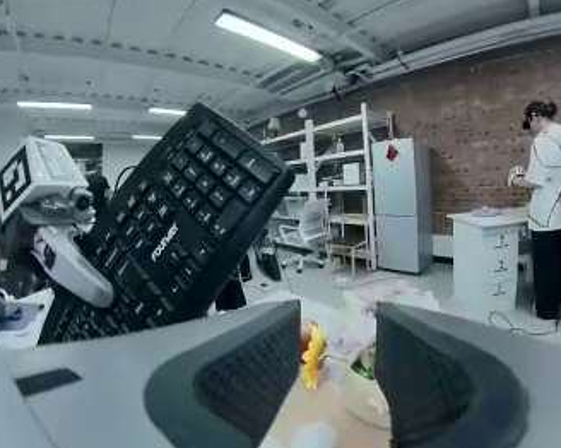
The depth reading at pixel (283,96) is 4.22 m.
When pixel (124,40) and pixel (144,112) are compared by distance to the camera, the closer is pixel (124,40).
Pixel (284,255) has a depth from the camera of 4.04 m.
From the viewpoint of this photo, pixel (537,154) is 1.14 m away.
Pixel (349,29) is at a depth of 2.38 m.
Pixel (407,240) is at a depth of 2.67 m.
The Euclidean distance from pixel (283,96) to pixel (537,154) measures 3.96 m.
